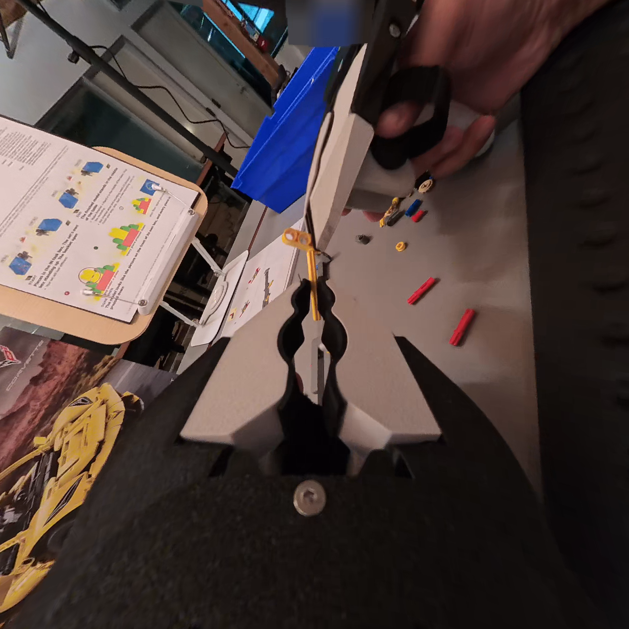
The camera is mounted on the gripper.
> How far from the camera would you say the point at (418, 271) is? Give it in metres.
It's about 0.202 metres away.
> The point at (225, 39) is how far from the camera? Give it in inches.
That's 176.2 inches.
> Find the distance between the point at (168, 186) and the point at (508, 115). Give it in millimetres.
Around 537 millimetres.
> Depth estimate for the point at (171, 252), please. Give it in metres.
Estimated at 0.458 metres.
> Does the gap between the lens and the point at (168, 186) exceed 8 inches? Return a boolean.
true
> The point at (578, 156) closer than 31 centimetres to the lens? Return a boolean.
true
